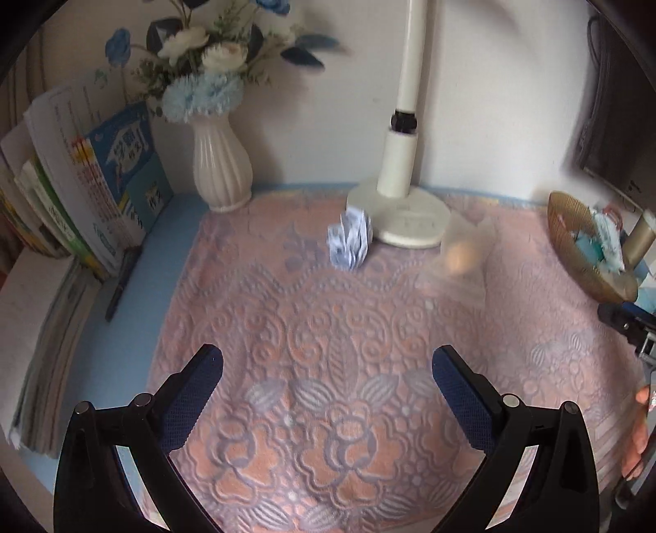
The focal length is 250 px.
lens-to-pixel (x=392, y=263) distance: 28.7 centimeters
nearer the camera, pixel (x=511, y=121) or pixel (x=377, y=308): Pixel (x=377, y=308)
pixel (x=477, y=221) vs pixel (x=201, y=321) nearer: Pixel (x=201, y=321)
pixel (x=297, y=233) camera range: 31.2 centimeters
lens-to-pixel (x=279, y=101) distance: 30.5 centimeters
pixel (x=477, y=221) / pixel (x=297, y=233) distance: 28.0 centimeters
